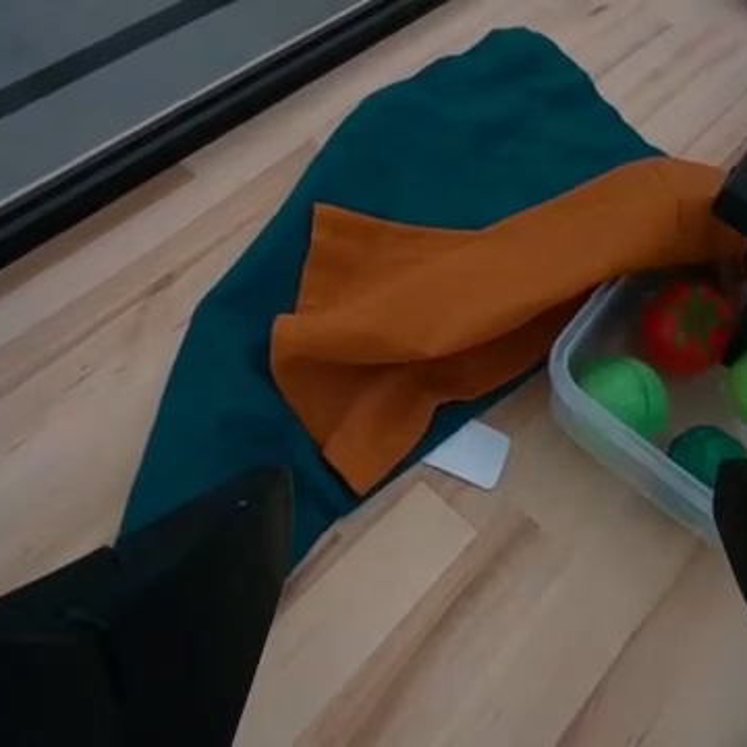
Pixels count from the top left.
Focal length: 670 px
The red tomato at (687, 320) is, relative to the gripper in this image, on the right.
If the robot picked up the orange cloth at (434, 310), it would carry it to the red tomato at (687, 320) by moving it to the right in the frame.
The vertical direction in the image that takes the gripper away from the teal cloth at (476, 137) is down.
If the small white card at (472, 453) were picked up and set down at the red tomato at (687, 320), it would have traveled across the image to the right.
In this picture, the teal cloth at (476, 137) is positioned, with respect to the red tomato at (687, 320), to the left.
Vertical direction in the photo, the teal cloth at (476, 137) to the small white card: down.
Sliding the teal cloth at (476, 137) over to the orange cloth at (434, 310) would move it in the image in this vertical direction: down.
